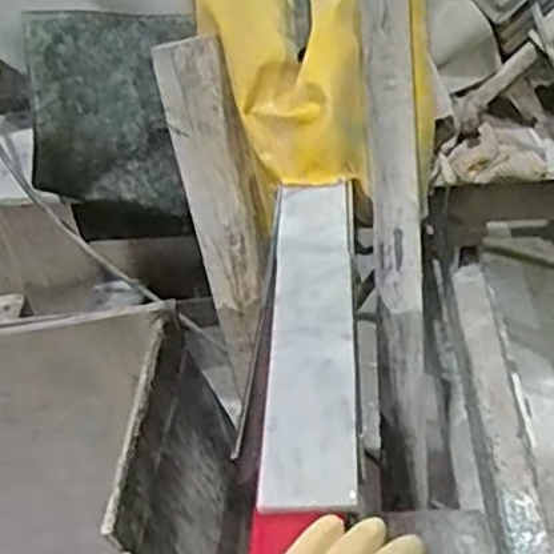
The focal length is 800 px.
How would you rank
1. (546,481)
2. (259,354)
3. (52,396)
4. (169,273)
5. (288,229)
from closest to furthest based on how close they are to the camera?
1. (259,354)
2. (288,229)
3. (52,396)
4. (546,481)
5. (169,273)

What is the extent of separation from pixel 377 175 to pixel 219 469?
17.18 inches

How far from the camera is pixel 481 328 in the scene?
1100mm

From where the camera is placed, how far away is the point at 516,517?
35.02 inches

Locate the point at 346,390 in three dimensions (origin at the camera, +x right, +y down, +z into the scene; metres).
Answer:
(0.059, 0.096, 0.684)

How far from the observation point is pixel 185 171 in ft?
3.303

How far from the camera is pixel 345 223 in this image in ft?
2.837

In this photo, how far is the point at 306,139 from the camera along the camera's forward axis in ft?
3.081

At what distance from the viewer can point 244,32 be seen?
1.021 metres

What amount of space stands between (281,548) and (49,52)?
2.062ft

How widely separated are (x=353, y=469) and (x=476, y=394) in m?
0.425

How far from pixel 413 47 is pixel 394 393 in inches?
17.54

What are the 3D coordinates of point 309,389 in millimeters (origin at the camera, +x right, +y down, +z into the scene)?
(28, 95, 687)

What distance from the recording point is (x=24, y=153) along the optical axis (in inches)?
46.80

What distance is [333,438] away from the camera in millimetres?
657

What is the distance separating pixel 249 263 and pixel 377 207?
17.6cm

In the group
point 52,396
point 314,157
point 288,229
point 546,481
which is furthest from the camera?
point 546,481

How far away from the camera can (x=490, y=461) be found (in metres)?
0.976

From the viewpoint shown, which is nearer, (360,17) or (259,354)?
(259,354)

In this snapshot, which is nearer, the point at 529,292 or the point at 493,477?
the point at 493,477

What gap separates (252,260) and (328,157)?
17.0cm

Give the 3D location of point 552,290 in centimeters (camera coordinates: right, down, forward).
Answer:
(63.3, 3.3, 183.0)
